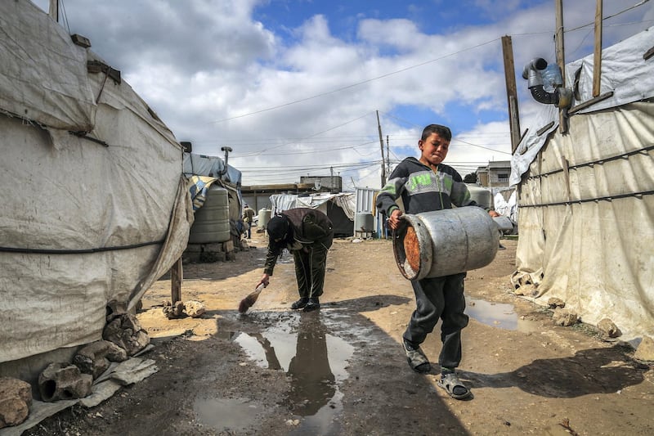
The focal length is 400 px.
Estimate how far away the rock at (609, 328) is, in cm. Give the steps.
Endpoints: (601, 319), (618, 337)
True span ≈ 24.4 cm
Span in the image = √((618 − 601)² + (337 − 319)²) = 25 px
Distance from the camera = focal length × true span ÷ span in the image = 400 × 24.4 ÷ 25 = 390.4 cm
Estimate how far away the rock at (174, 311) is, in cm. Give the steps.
Endpoints: (162, 309), (183, 309)
True span ≈ 25.5 cm
Span in the image = 183 − 162 = 21 px
Distance from the camera = focal length × true span ÷ span in the image = 400 × 25.5 ÷ 21 = 485.7 cm
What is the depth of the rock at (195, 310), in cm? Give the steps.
Endpoints: (183, 310), (205, 310)
True span ≈ 27.4 cm
Span in the image = 205 − 183 = 22 px
Distance from the camera = focal length × true span ÷ span in the image = 400 × 27.4 ÷ 22 = 498.2 cm
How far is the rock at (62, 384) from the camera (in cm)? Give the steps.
Endpoints: (38, 382), (93, 382)
True span ≈ 34.7 cm
Span in the image = 93 − 38 = 55 px
Distance from the camera = focal length × true span ÷ span in the image = 400 × 34.7 ÷ 55 = 252.4 cm
